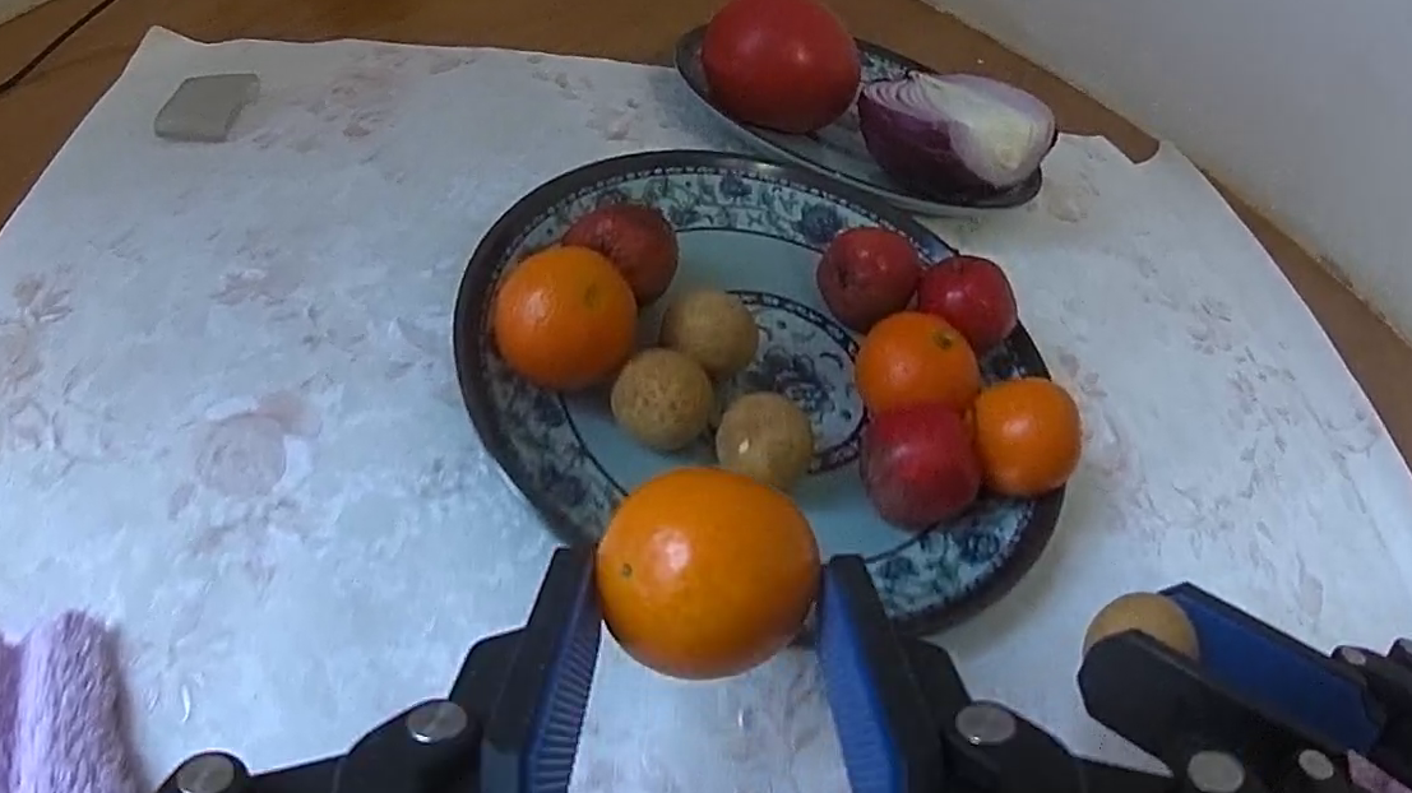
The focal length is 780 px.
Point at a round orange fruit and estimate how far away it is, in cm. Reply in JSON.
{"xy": [709, 571], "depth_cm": 10.4}
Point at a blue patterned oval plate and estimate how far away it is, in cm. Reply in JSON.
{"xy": [531, 435], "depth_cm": 18.2}
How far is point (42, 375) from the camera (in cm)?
16.2
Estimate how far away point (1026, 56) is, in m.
0.521
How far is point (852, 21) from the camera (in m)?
0.469
